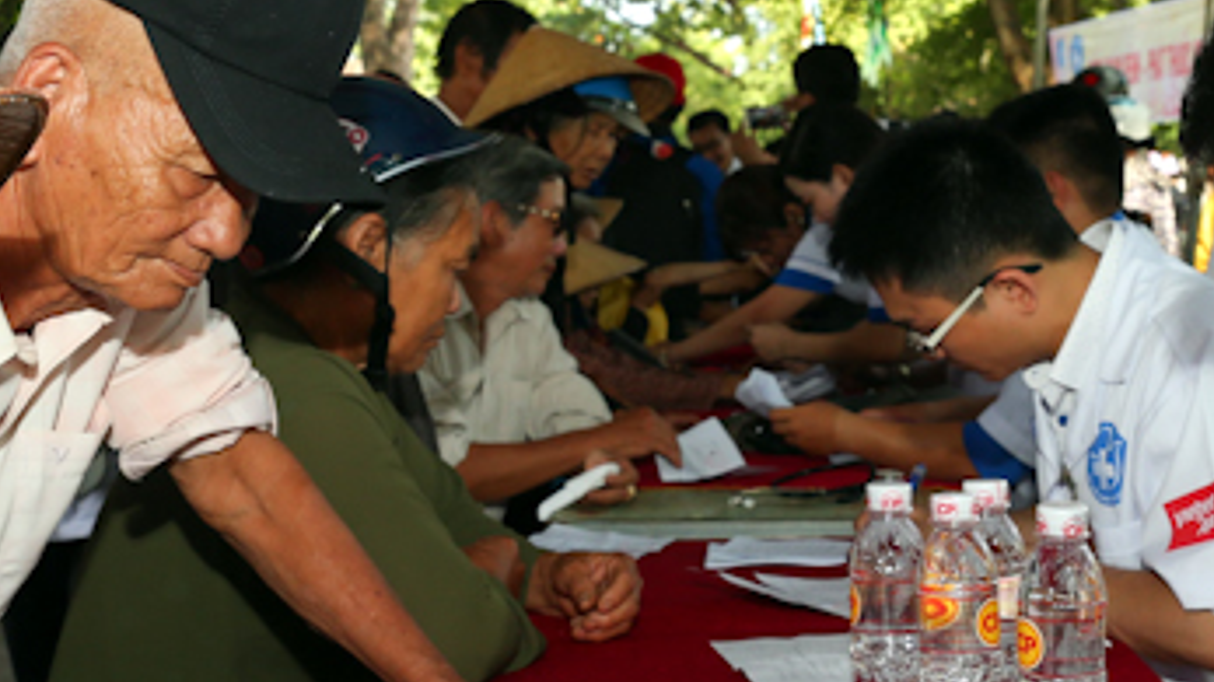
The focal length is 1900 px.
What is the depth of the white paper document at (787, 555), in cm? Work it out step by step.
Endpoints: (705, 554), (849, 550)
Actual size ≈ 24.5 cm
Size in the image = √((849 − 705)² + (554 − 550)²) = 144 px
Distance = focal length × actual size ÷ size in the image = 1900 × 24.5 ÷ 144 = 323.3 cm
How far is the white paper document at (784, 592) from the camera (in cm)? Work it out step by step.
Endpoints: (717, 574), (851, 582)
Actual size ≈ 20.1 cm
Size in the image = √((851 − 717)² + (582 − 574)²) = 134 px
Distance = focal length × actual size ÷ size in the image = 1900 × 20.1 ÷ 134 = 285.0 cm
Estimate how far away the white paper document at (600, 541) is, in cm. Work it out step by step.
Endpoints: (531, 534), (667, 545)
Actual size ≈ 24.9 cm
Size in the image = √((667 − 531)² + (545 − 534)²) = 136 px
Distance = focal length × actual size ÷ size in the image = 1900 × 24.9 ÷ 136 = 347.9 cm
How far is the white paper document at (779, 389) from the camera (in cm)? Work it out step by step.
Endpoints: (735, 391), (835, 387)
Actual size ≈ 27.1 cm
Size in the image = √((835 − 735)² + (391 − 387)²) = 100 px
Distance = focal length × actual size ÷ size in the image = 1900 × 27.1 ÷ 100 = 514.9 cm
